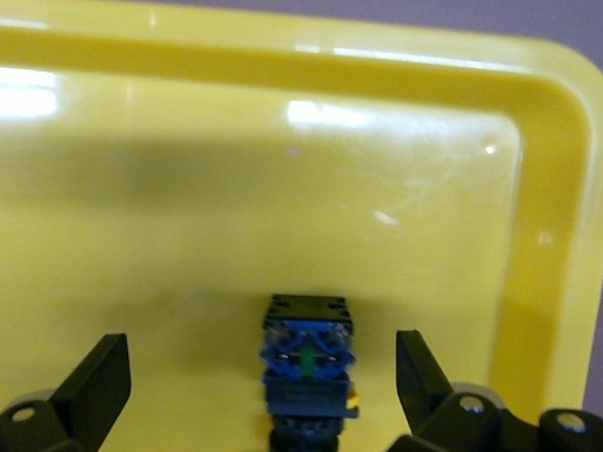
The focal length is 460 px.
TCP aim correction toward the button	right by 1.7 cm / down by 0.8 cm
the button forward offset from the fingertips along the gripper's pointing direction	0.5 cm
